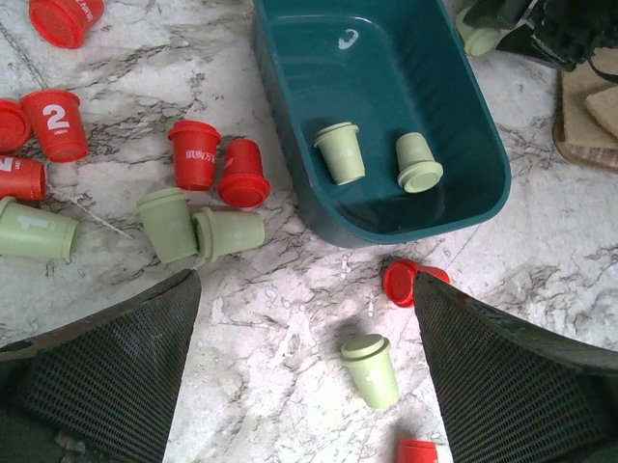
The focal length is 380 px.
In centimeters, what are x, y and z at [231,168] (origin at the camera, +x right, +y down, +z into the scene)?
(-5.3, -4.5, 26.0)

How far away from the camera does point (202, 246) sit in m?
0.24

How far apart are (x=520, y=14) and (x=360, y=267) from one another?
0.842 feet

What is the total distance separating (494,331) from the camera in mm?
87

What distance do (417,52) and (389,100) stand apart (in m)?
0.05

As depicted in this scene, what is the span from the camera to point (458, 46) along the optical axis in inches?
12.02

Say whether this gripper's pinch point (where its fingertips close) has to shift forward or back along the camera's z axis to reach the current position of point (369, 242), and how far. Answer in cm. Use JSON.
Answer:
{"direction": "forward", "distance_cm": 8.7}

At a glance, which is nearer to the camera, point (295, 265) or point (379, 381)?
point (379, 381)

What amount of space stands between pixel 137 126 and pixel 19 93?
0.256ft

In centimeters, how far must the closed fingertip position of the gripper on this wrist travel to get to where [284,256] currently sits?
13.3

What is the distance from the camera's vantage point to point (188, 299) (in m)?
0.14

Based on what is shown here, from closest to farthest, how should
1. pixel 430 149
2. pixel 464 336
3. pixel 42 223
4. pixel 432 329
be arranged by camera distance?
pixel 464 336 → pixel 432 329 → pixel 42 223 → pixel 430 149

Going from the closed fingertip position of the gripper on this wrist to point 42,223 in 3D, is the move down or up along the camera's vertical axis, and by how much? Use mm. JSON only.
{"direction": "up", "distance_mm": 23}

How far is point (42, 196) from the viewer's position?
232mm

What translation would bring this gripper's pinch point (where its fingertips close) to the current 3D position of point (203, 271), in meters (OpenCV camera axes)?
(-0.067, 0.009, 0.112)

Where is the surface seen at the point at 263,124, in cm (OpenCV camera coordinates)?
(-3.7, -8.8, 30.7)

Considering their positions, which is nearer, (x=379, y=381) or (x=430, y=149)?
(x=379, y=381)

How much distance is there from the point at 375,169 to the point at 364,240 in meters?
0.11

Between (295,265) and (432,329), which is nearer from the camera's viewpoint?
(432,329)

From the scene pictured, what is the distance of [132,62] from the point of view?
0.947 ft

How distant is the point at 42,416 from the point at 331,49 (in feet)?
1.15

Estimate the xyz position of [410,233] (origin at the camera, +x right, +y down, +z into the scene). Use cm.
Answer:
(6.5, 0.1, 24.0)

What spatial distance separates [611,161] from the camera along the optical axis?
15.48 inches

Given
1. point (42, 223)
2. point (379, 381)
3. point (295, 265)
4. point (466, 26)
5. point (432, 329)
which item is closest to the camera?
point (432, 329)

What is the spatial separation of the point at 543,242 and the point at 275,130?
10.86 inches

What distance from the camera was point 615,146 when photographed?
374 millimetres

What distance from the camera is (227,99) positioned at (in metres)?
0.30
